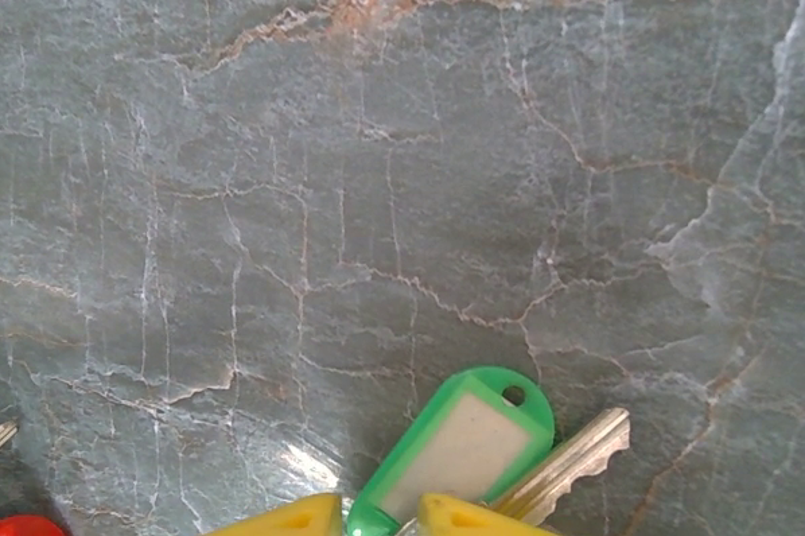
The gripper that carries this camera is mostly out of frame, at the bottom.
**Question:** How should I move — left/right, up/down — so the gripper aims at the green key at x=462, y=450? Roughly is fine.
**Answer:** To line the gripper up with the green key at x=462, y=450, it should move 14 millimetres right and 10 millimetres up.

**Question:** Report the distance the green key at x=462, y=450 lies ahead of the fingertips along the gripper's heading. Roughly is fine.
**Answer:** Moving straight along its axis, the tool tip reaches the level of the green key at x=462, y=450 after 6 millimetres.

